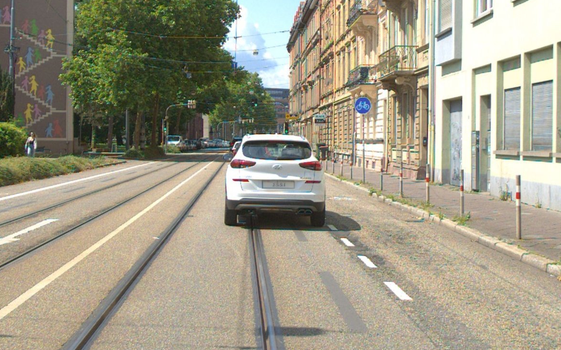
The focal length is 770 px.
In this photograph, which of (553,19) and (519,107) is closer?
(553,19)

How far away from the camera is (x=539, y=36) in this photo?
18.1m

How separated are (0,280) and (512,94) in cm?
1565

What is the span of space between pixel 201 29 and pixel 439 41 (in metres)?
38.3

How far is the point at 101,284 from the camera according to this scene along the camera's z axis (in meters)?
8.19

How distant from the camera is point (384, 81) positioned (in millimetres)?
33716

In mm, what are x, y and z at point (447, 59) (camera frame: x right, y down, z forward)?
(5457, -3601, 25305)

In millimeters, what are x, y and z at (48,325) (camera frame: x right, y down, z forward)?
(-1907, 1178, 6383)

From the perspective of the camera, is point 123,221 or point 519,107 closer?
point 123,221

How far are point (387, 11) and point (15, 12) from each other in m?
35.4

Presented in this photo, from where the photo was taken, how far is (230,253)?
10.7 m

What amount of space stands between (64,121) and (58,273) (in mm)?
54784

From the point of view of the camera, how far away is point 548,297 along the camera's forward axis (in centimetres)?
818

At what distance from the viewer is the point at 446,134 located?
88.2 feet

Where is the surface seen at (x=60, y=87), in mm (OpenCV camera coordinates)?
(-17490, -6628, 61109)

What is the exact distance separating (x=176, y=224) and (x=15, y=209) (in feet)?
14.4

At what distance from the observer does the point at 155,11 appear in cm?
5649

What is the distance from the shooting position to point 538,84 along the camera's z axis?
739 inches

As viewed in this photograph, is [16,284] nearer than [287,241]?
Yes

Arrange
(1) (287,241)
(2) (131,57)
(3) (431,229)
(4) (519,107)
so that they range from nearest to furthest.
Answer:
(1) (287,241)
(3) (431,229)
(4) (519,107)
(2) (131,57)

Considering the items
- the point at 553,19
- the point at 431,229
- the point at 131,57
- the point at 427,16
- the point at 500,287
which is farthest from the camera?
the point at 131,57

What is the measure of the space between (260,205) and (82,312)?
6608 mm

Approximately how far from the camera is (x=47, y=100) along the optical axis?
200 feet
